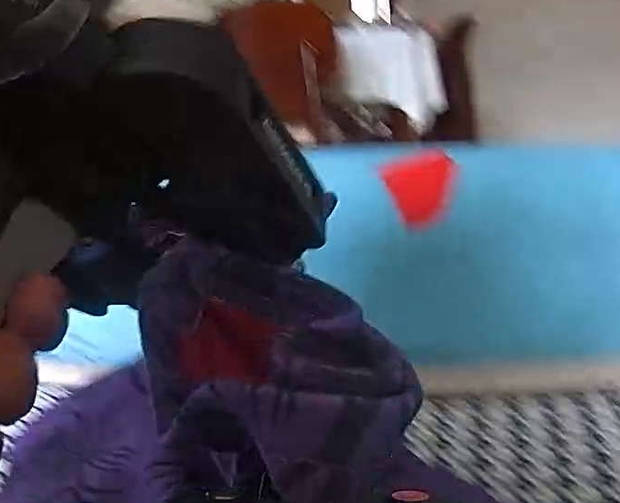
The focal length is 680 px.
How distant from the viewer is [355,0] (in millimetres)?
4270

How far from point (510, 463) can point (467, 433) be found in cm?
4.1

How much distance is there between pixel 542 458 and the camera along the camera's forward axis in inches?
14.74

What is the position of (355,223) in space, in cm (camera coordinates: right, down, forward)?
(3.4, -2.1, 51.4)

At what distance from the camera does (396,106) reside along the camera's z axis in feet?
7.00

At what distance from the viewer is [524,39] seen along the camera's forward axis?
13.212ft

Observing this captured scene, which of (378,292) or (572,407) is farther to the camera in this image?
(378,292)

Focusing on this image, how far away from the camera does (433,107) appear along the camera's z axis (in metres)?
2.13

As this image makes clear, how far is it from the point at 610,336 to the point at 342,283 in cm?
20.8

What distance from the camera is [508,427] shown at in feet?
1.35

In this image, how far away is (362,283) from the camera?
510mm

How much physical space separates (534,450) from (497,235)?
17.1cm

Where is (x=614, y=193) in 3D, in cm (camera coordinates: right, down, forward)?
(22.9, -4.6, 47.8)

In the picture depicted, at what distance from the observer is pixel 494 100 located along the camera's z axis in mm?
4126

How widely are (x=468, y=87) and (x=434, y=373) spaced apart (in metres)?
2.09

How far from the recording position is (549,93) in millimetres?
4052

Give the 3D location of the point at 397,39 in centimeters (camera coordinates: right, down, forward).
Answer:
(27.2, -66.6, 206.4)

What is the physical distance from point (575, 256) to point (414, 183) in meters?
0.13

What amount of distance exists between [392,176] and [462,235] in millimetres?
68
